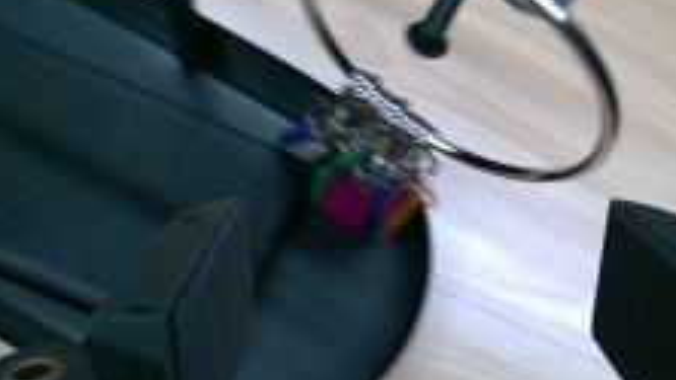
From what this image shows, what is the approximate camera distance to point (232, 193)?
30.2cm

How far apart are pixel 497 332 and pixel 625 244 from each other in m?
0.212

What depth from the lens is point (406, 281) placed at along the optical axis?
0.967 feet

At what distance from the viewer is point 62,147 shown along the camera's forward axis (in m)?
0.302

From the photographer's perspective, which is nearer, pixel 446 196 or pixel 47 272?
pixel 47 272

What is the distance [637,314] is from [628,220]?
0.014m

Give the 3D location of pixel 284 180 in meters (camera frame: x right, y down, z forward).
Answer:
(-0.024, -0.004, 0.306)

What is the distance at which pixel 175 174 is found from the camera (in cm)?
30.3

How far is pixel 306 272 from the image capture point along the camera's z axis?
0.963 feet

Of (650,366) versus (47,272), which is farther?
(47,272)

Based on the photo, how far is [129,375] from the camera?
7.1cm

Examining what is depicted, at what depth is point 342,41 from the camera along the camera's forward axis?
33.4 centimetres

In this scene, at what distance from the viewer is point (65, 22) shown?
0.319m

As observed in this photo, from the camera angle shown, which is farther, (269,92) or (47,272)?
(269,92)

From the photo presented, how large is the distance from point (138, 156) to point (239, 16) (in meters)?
0.086

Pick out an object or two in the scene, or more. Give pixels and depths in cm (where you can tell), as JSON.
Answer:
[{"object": "small multicoloured cube charm", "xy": [354, 196], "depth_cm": 29.1}, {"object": "silver key ring", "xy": [458, 44]}]

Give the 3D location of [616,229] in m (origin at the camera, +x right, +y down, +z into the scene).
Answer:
(0.041, 0.006, 0.096)

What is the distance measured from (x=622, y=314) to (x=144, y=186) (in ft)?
0.797
